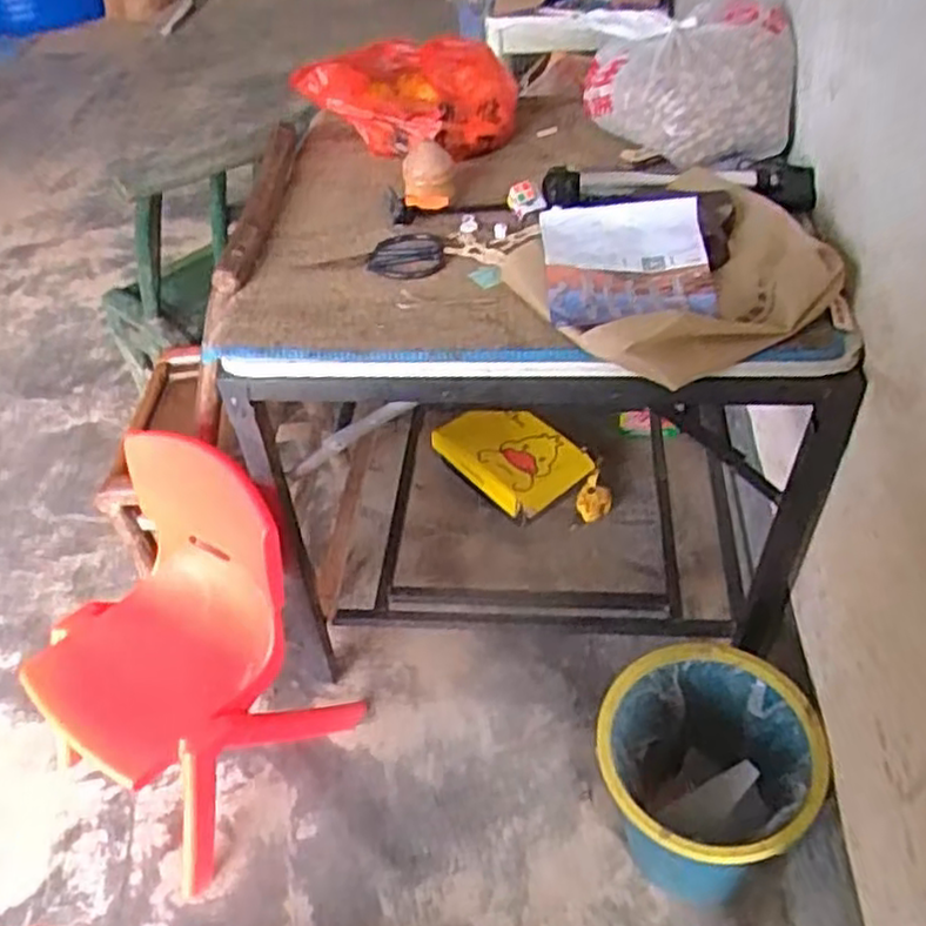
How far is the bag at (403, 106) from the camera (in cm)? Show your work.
Edge pixels: (292, 89), (518, 89)
Actual span ≈ 32.6 cm
Span in pixels = 518 - 292 = 226 px
Focal length ≈ 830 px
Depth = focal length · actual span / span in pixels = 830 · 32.6 / 226 = 119.7 cm
